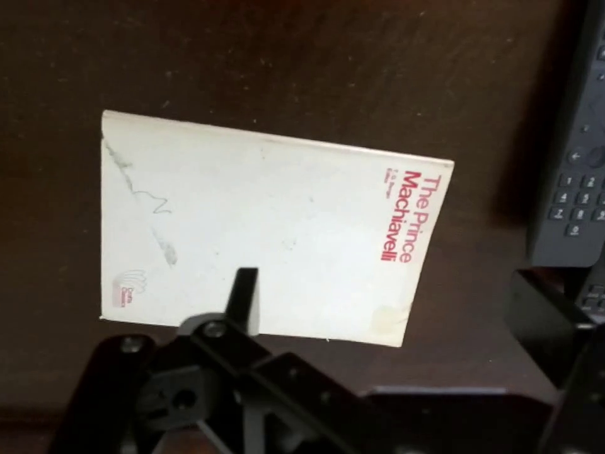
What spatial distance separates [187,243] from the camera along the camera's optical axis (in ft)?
0.88

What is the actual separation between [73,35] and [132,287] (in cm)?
14.0

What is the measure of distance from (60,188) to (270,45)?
0.436 ft

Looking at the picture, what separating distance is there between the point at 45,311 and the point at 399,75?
0.24 m

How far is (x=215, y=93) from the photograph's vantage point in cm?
23.2

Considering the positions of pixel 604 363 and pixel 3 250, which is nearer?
pixel 604 363

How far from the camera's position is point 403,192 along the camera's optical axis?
0.27 m

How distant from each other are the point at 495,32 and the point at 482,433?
0.701 ft

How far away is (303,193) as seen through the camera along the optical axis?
10.30 inches

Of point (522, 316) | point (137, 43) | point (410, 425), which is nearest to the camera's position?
point (410, 425)

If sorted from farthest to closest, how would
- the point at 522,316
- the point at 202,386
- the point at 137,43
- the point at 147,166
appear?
1. the point at 147,166
2. the point at 137,43
3. the point at 522,316
4. the point at 202,386

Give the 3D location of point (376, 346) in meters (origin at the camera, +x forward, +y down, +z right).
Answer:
(0.320, 0.083, 0.051)

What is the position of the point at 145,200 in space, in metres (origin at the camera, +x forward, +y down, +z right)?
(0.252, -0.015, -0.086)

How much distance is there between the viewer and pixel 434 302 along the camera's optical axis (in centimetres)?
30.9

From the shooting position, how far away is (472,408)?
0.09 m

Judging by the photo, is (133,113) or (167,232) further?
(167,232)

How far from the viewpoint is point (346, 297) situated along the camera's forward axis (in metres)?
0.30

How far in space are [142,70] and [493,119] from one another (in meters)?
0.19

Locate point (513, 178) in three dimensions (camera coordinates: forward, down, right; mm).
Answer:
(274, -29, 124)

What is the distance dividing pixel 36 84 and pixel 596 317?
0.35 m

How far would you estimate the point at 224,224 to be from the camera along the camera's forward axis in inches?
10.40

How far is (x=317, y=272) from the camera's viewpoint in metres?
0.29

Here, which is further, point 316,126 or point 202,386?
point 316,126
